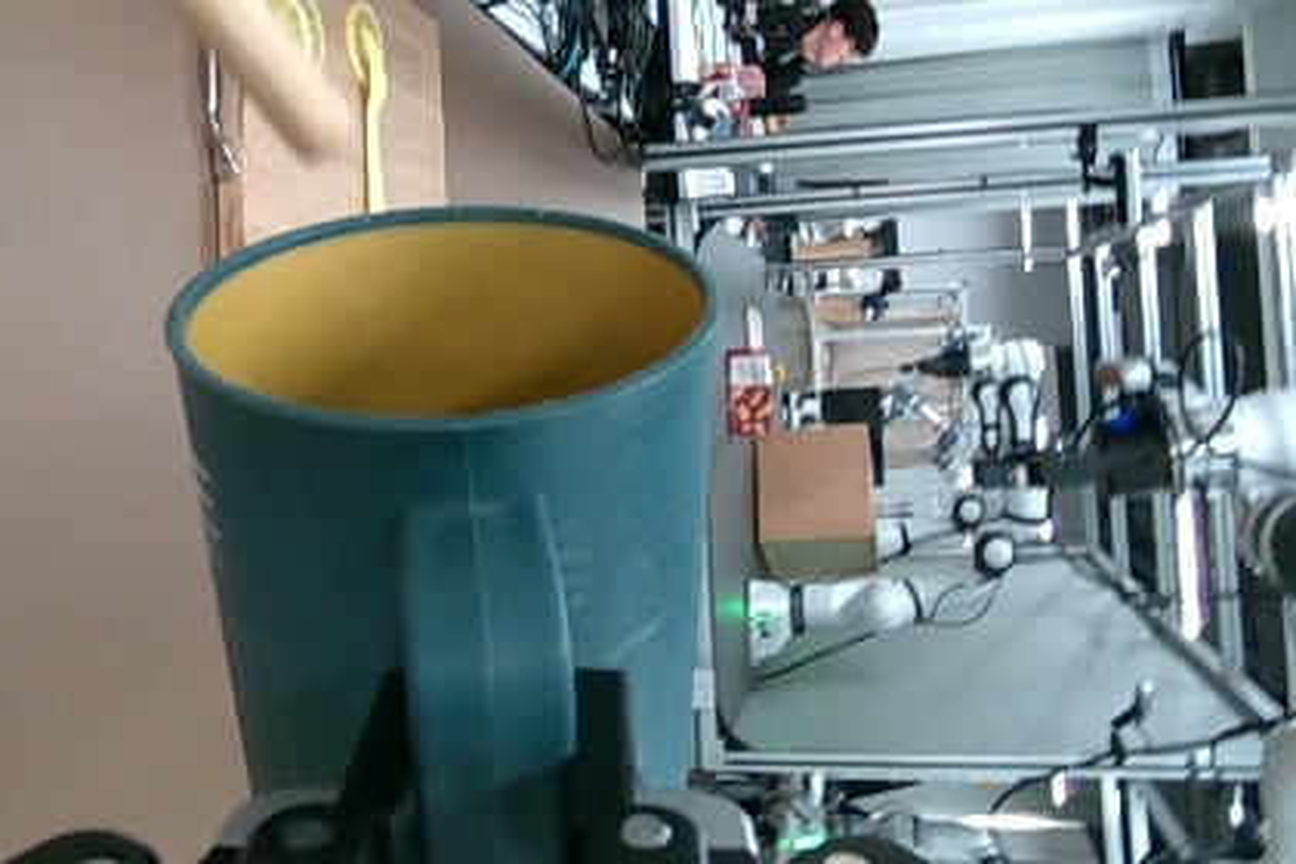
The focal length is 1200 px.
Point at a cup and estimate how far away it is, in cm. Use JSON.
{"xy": [510, 489], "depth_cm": 14.1}
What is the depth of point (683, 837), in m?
0.12
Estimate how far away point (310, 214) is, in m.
0.73
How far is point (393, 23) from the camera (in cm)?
88.0
